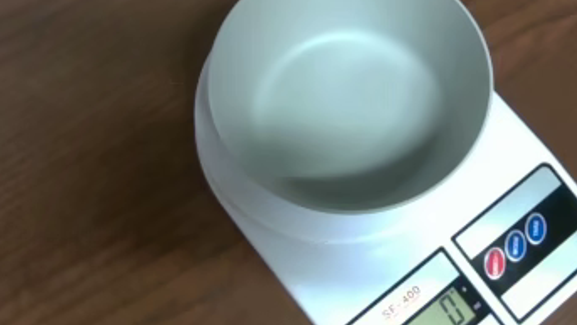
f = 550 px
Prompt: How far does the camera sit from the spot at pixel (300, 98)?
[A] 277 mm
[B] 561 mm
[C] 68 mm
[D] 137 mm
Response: A

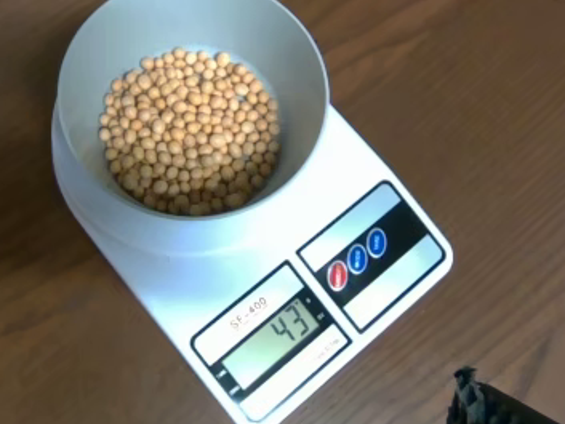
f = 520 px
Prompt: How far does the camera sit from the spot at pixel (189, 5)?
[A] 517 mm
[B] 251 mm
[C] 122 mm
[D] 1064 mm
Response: B

